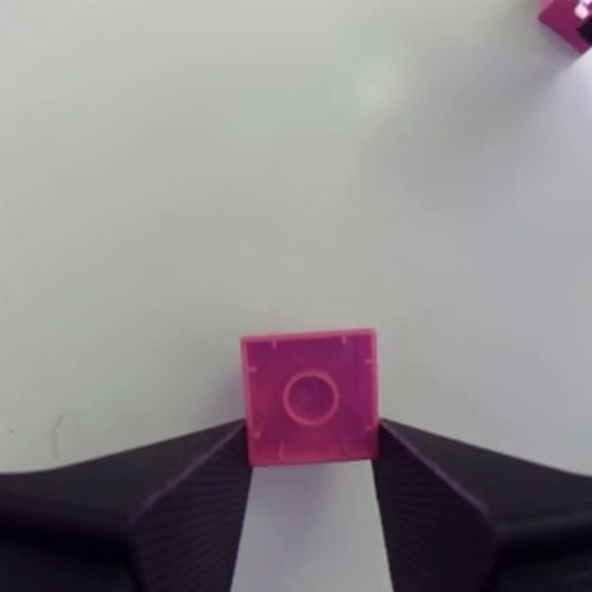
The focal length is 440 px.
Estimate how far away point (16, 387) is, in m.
0.12
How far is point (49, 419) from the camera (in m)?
0.12
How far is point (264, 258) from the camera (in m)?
0.14
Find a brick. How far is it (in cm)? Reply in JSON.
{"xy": [314, 393], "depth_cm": 10.5}
